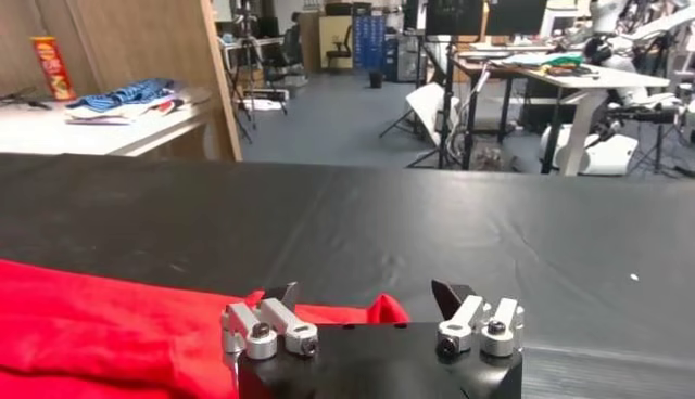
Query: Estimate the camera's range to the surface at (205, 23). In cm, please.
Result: 93.3
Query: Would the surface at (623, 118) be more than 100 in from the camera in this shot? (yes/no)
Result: no
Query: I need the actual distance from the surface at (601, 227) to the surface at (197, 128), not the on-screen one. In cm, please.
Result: 117.0
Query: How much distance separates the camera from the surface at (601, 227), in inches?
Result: 16.5
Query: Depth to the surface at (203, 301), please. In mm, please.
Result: 312
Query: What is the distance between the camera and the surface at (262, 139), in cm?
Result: 349.4
